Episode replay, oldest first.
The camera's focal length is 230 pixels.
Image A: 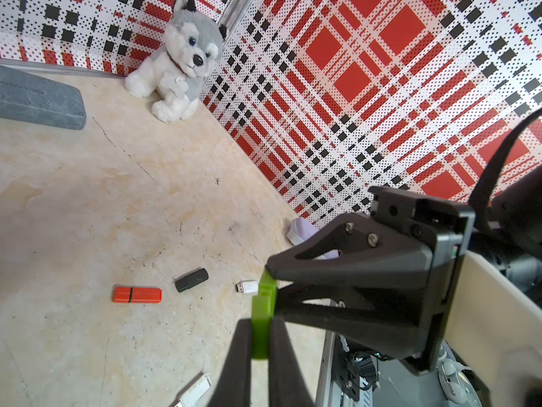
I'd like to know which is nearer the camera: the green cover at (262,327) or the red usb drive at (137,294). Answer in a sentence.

The nearer one is the green cover.

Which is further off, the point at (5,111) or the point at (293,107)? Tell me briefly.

The point at (293,107), I'd say.

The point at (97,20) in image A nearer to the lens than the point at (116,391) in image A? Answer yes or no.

no

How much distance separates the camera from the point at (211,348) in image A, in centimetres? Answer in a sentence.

Its depth is about 32.4 cm.

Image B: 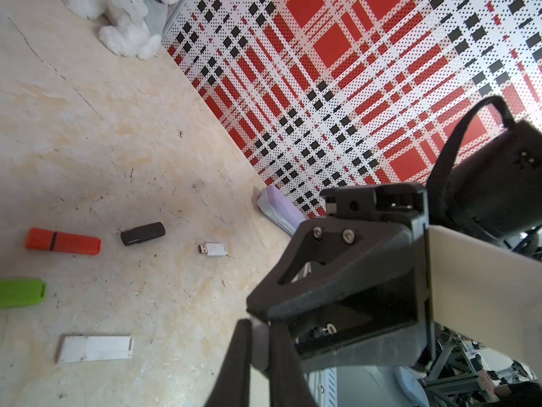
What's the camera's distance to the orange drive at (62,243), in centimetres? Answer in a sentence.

That's 20.8 cm.

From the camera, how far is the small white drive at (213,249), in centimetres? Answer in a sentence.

That's 36.5 cm.

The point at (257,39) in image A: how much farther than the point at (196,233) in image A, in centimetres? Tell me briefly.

Something like 25.3 cm.

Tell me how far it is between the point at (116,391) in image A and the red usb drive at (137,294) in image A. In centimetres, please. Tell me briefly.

9.3 cm

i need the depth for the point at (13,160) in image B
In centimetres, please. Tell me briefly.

Roughly 21.3 cm.

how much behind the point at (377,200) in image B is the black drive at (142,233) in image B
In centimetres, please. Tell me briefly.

Just about 13.4 cm.

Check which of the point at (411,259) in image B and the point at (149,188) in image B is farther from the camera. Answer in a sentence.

I think the point at (149,188) in image B.

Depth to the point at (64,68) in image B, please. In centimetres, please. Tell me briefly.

About 31.1 cm.

